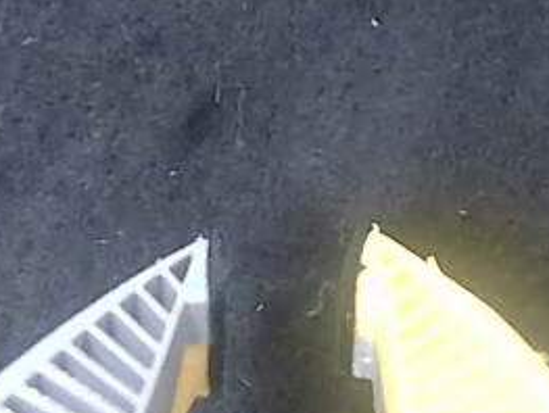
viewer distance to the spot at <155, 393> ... 4in
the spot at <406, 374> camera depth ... 4in
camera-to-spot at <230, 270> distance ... 6in
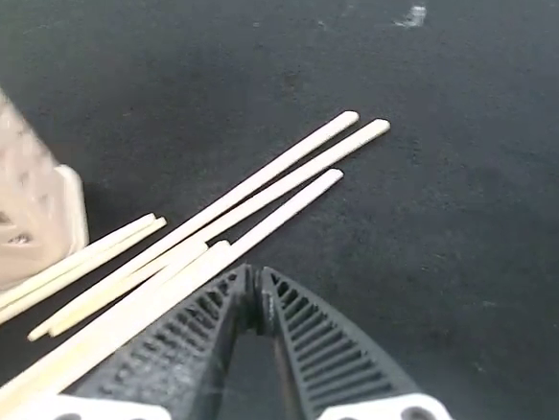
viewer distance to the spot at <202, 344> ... 4in
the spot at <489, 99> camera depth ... 9in
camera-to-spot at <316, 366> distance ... 4in
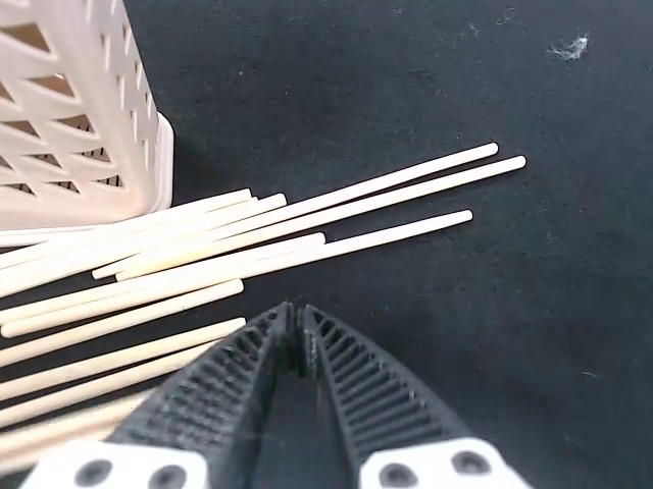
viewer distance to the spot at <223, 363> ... 4in
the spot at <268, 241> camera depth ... 8in
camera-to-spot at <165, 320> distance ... 7in
